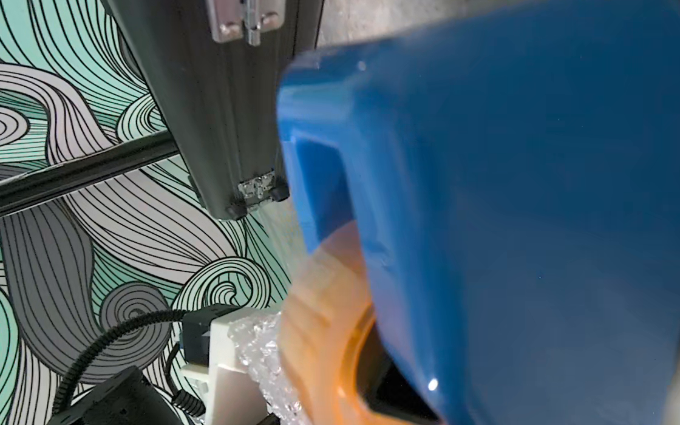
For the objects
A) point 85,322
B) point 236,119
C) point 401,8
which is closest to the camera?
point 401,8

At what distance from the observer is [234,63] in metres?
0.166

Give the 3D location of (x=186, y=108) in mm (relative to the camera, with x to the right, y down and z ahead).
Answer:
(-59, -38, 184)

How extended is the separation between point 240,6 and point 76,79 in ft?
1.634

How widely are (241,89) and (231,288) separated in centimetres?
58.3

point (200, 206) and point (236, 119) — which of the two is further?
point (200, 206)

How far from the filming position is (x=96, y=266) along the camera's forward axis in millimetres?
681

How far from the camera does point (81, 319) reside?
0.661 m

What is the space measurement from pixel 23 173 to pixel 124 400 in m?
0.504

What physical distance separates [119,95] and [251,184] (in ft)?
1.345

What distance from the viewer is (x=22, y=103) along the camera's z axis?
0.552 metres

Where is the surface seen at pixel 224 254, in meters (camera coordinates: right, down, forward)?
(-0.185, 0.068, 0.734)

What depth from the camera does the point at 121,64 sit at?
557 mm

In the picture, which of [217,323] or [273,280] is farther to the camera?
[273,280]

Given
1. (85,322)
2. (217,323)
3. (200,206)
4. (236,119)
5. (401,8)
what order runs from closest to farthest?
(401,8), (236,119), (217,323), (85,322), (200,206)

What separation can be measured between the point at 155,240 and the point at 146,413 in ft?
1.491

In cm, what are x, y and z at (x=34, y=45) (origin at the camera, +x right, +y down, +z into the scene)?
(-29.5, -15.1, 48.4)

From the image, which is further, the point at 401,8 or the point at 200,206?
the point at 200,206

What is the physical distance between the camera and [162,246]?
710 mm

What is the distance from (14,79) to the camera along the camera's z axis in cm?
51.4

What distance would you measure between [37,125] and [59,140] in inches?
1.78

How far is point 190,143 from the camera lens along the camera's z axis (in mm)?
212

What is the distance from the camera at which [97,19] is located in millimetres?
484
